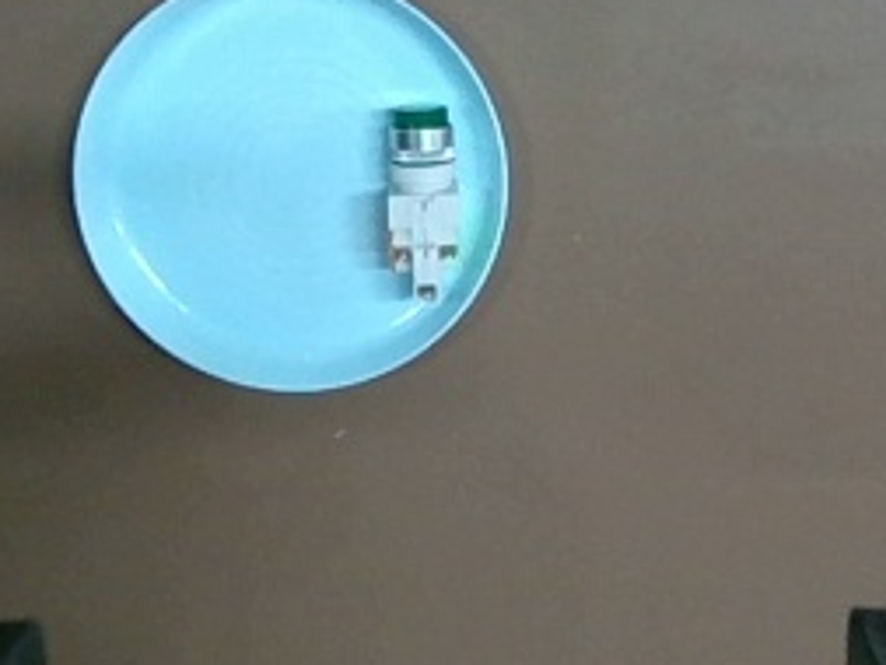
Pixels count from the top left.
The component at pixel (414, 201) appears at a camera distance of 0.564 meters.
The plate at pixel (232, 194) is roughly 0.187 meters across.
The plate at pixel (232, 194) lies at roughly 0.591 meters from the camera.
